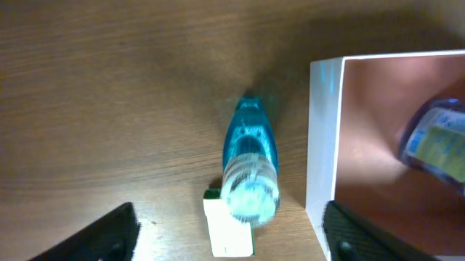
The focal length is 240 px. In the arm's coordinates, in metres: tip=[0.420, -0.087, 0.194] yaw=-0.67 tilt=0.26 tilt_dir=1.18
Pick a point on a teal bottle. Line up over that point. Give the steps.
Teal bottle: pixel (251, 165)
Where the gripper would land: (236, 182)
Gap right in the image ≈ 0.008 m
Gap up in the image ≈ 0.006 m
Image right, in the arm's axes = (cos(yaw), sin(yaw)) = (cos(-0.67), sin(-0.67)) = (0.784, -0.621)
Image up, in the arm's axes = (-sin(yaw), cos(yaw)) = (0.621, 0.784)
Move = gap right × image right + gap up × image up = 0.008 × (0.784, -0.621) + 0.006 × (0.621, 0.784) = (0.010, 0.000) m
Goal = tip + move = (0.420, -0.087) + (0.010, 0.000) = (0.430, -0.087) m
Length of the move = √(0.010² + 0.000²) = 0.010 m
Lined up before moving (within 0.02 m)? 0.010 < 0.02, so yes
